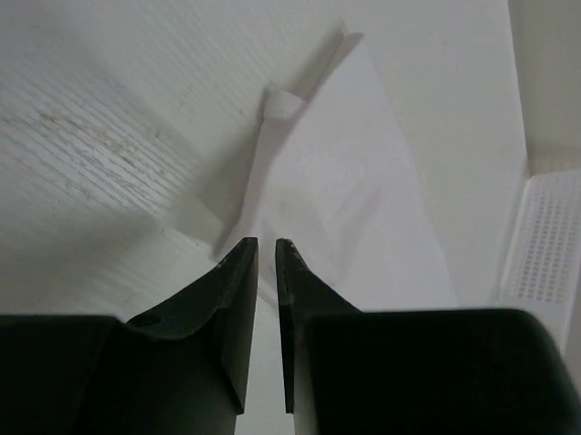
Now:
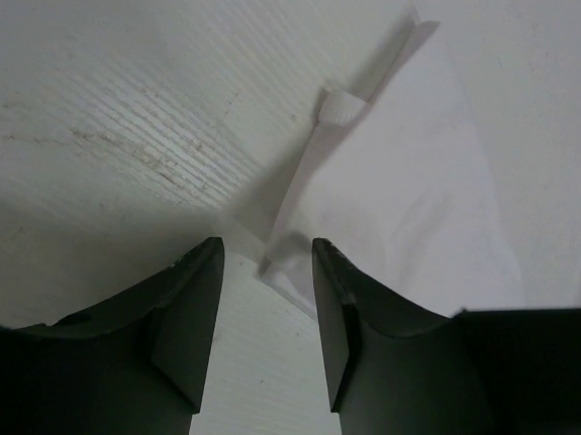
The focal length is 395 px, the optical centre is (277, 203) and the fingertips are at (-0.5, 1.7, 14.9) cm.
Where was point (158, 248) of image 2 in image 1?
[120, 228]
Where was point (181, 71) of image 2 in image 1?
[138, 64]
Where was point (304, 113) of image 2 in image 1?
[251, 109]
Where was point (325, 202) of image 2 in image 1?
[281, 191]
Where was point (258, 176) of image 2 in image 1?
[211, 164]
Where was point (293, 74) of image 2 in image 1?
[240, 72]
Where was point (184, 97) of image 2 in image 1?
[142, 87]
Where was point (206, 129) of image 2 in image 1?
[163, 118]
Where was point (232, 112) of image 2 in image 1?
[187, 104]
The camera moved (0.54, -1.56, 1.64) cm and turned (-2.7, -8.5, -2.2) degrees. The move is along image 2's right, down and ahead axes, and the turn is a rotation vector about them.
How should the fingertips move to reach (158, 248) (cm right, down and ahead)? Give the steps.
In image 1: (120, 228)
Lens distortion: small
Without the rotation = (120, 228) rotated by (2.7, 8.5, 2.2) degrees = (184, 204)
Shift in y = 204 − 248 = -44 px
Pixels from centre = 204 − 203 = 1 px
Depth = (focal length × move down − pixels from centre × move ahead) ÷ shift = (395 × (-1.56) − 1 × 1.64) ÷ (-44) = (-616.2 − 1.64) ÷ (-44) = -617.84 ÷ (-44) = 14.0 cm
Right of the camera = (x − centre x) × depth ÷ focal length = (158 − 277) × 14.0 ÷ 395 = -4.2 cm
Down from the camera = (y − centre y) × depth ÷ focal length = (248 − 203) × 14.0 ÷ 395 = 1.6 cm
From the fingertips = (right, down, depth) − fingertips = (-4.2, 1.6, 14.0) − (-0.5, 1.7, 14.9) = (-3.7, -0.1, -0.9) cm
Would the fingertips close on that exact spot? maybe
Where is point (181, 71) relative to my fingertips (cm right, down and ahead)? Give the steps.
In image 1: (138, 64)
Lens distortion: small
Without the rotation = (138, 64) rotated by (2.7, 8.5, 2.2) degrees = (205, 45)
Shift in y = 45 − 71 = -26 px
Pixels from centre = 45 − 203 = -158 px
Depth = (focal length × move down − pixels from centre × move ahead) ÷ shift = (395 × (-1.56) − (-158) × 1.64) ÷ (-26) = (-616.2 − (-259.12)) ÷ (-26) = -357.08 ÷ (-26) = 13.7 cm
Right of the camera = (x − centre x) × depth ÷ focal length = (181 − 277) × 13.7 ÷ 395 = -3.3 cm
Down from the camera = (y − centre y) × depth ÷ focal length = (71 − 203) × 13.7 ÷ 395 = -4.6 cm
From the fingertips = (right, down, depth) − fingertips = (-3.3, -4.6, 13.7) − (-0.5, 1.7, 14.9) = (-2.8, -6.3, -1.2) cm
Would the fingertips close on that exact spot? no
